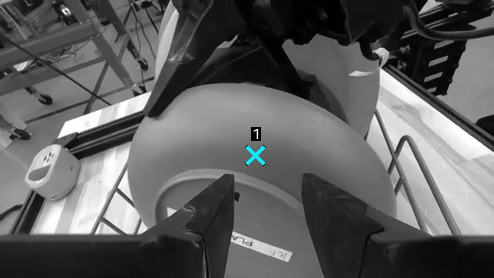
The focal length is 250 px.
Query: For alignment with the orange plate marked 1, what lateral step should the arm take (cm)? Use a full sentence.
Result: Lining my fingers up with the orange plate marked 1 takes a sideways move of 0.7 cm left.
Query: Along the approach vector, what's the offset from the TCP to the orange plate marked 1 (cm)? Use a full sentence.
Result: The orange plate marked 1 lies ahead of the gripper tips, along the gripper axis, by 2.0 cm.
